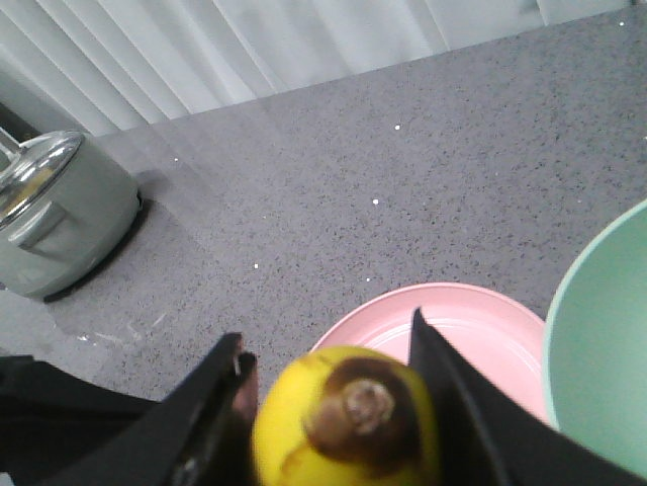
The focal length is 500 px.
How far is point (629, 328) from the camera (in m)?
0.245
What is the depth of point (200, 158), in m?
0.834
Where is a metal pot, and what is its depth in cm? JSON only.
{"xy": [68, 197], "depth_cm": 68.5}
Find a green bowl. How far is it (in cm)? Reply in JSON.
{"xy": [596, 321], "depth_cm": 23.6}
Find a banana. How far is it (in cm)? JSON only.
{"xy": [345, 419], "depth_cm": 7.2}
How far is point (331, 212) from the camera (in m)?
0.536
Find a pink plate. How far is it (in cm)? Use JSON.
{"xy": [497, 334], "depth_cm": 32.5}
